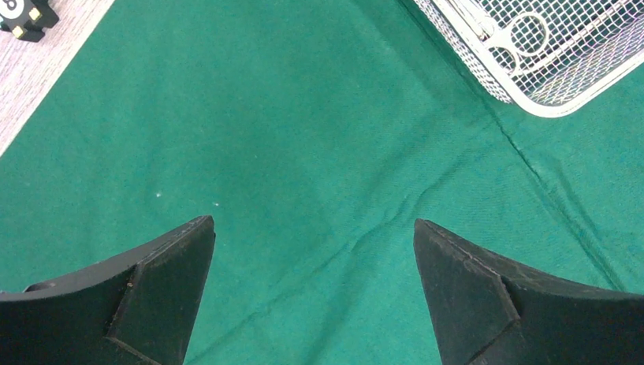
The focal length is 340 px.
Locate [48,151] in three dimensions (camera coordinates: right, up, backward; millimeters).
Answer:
(-282, 32, -343)

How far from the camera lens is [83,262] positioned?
0.371m

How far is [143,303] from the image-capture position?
88 mm

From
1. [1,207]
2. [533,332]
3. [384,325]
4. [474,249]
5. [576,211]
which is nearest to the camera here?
[533,332]

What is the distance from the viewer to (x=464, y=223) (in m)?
0.301

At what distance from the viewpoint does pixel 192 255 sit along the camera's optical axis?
122mm

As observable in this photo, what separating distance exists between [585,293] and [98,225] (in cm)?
41.0

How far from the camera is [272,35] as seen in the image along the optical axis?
0.285 metres

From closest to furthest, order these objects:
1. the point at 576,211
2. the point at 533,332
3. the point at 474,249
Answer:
the point at 533,332 → the point at 474,249 → the point at 576,211

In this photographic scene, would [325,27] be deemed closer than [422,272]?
No

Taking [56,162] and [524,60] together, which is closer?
[524,60]

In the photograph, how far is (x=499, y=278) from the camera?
8.0 cm

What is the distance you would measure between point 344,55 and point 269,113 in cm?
8.1

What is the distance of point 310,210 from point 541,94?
20.6 cm

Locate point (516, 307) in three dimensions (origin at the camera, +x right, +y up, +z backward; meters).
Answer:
(0.041, -0.027, -0.072)

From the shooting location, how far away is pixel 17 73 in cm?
32.7

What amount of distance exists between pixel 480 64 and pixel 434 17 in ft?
0.154

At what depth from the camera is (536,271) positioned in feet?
0.282

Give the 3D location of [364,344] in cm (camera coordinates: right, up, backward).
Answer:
(4.3, -16.5, -34.6)

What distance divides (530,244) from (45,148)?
478mm

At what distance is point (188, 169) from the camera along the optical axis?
0.326 meters

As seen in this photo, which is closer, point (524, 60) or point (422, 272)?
point (422, 272)

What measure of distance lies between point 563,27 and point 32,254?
0.560m
